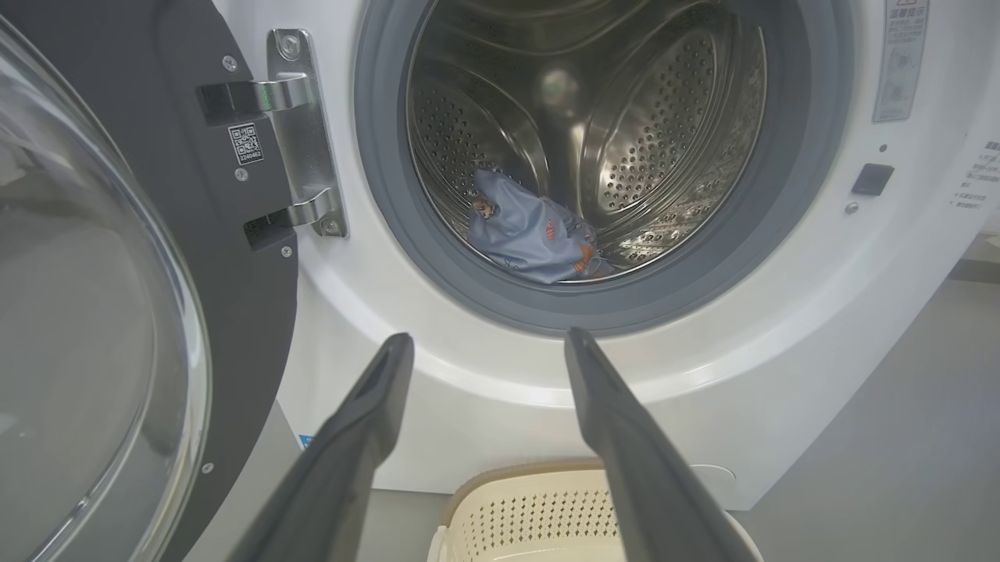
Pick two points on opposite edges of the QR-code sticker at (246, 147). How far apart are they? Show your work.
True size ≈ 1.9 cm
Opposite edges: (240, 125), (251, 162)
Size in the image = √((251 - 240)² + (162 - 125)²) = 39 px
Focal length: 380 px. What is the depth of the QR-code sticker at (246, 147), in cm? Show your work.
Depth = focal length · true size / size in the image = 380 · 1.9 / 39 = 18.5 cm
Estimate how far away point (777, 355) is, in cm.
32.1
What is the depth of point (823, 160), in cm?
24.6
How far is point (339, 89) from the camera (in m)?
0.236
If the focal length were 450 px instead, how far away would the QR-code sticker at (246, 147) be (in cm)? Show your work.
Depth = focal length · true size / size in the image = 450 · 1.9 / 39 = 21.9 cm
